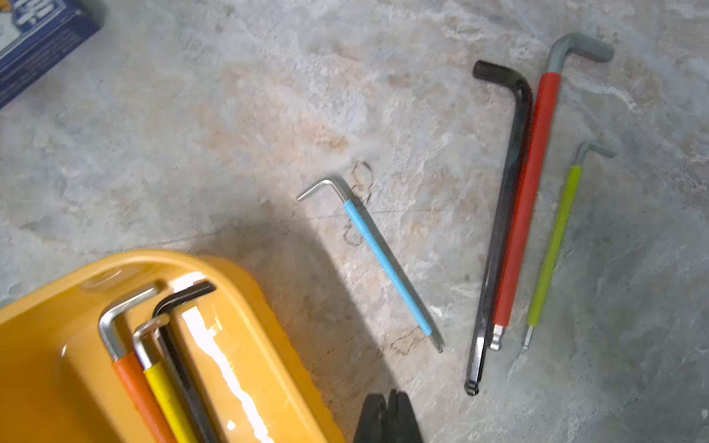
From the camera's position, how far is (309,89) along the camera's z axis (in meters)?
0.214

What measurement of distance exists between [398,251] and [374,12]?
0.507 ft

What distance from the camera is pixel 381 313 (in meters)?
0.223

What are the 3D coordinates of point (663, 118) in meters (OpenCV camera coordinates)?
(0.252, -0.078, 0.232)

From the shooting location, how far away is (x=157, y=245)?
0.694 ft

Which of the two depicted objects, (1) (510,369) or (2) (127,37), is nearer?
(2) (127,37)

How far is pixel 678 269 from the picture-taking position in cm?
23.8

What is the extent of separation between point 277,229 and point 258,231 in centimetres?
1.3

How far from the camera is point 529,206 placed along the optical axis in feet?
0.713

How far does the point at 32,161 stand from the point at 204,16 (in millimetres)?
134

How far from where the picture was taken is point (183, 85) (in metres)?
0.209

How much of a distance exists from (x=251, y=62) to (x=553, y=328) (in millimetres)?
290

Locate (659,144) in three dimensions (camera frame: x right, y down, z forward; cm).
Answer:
(25.0, -5.9, 23.3)

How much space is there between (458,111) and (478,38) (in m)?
0.050

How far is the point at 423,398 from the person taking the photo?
0.227 metres

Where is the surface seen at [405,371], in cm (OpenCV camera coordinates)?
(3.9, 10.6, 22.5)

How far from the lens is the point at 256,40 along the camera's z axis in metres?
0.211

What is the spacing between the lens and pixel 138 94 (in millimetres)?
208

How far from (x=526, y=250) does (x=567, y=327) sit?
0.233 feet

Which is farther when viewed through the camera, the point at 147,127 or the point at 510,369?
the point at 510,369
